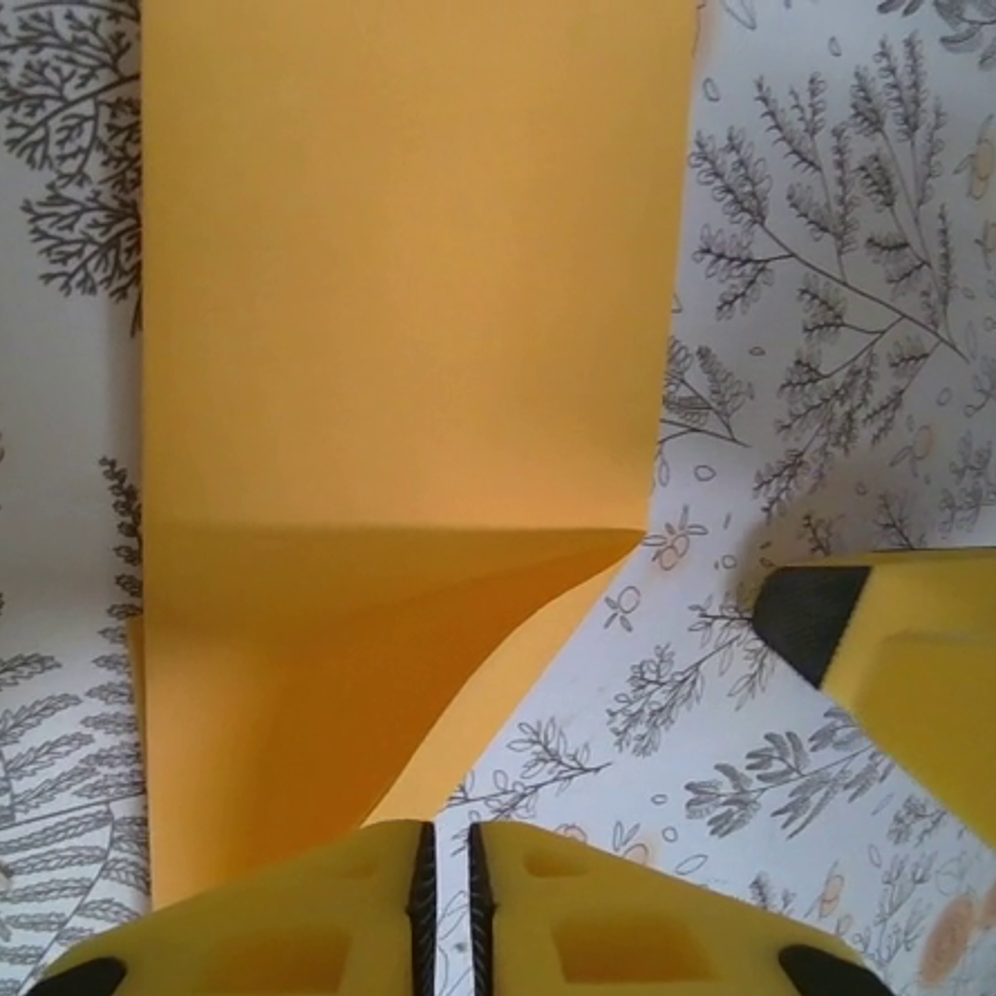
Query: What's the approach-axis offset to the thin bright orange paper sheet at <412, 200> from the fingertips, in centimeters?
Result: approximately 6.5 cm
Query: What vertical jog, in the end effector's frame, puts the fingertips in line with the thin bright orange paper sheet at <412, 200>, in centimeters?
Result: up: 6.1 cm
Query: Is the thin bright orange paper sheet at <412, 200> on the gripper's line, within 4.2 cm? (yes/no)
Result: no
